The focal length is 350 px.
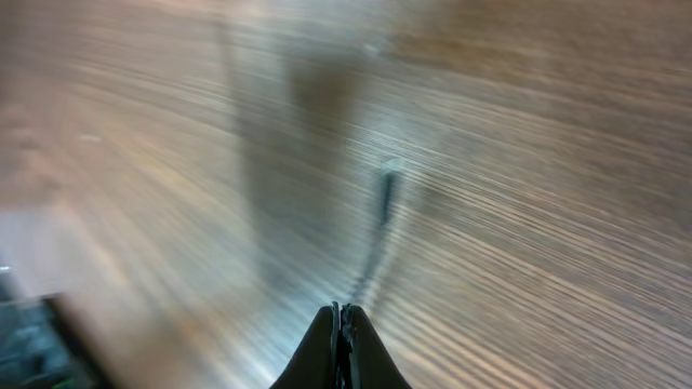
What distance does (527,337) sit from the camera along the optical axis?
0.158 m

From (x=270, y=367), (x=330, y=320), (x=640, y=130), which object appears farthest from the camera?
(x=270, y=367)

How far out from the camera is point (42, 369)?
0.338 meters

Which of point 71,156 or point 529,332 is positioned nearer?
point 529,332

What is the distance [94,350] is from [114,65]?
29.7 cm

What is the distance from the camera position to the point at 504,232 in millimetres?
165

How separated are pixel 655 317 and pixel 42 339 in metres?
0.504

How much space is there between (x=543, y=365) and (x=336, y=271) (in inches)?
4.45

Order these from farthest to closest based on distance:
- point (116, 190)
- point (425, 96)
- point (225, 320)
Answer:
point (116, 190) → point (225, 320) → point (425, 96)

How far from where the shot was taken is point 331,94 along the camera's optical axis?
221mm

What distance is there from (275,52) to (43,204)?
0.397 metres

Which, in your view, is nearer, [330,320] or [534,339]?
[330,320]

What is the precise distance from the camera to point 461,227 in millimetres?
176

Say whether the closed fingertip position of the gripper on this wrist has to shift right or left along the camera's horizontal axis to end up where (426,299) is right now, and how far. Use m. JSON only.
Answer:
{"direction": "right", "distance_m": 0.044}

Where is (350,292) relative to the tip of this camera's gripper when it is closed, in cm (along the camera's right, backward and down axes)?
(0.5, -11.2, 2.3)

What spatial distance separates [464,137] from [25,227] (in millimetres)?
570

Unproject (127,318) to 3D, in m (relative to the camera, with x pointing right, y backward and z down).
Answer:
(-0.203, -0.328, 0.118)

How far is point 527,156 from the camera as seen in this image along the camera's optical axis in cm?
16.2

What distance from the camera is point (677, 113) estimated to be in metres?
0.135

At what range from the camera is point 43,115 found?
17.94 inches

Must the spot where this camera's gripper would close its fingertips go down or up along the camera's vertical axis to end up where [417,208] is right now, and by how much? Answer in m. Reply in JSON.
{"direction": "up", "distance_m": 0.027}

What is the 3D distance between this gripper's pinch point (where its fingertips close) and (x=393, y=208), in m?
0.108

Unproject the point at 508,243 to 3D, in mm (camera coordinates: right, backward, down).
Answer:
(78, -164, 24)

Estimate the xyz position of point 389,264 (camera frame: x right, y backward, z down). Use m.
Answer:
(0.026, -0.195, 0.039)

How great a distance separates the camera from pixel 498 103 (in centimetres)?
17.0

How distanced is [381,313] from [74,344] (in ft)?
1.181

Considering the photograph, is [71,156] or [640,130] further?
[71,156]
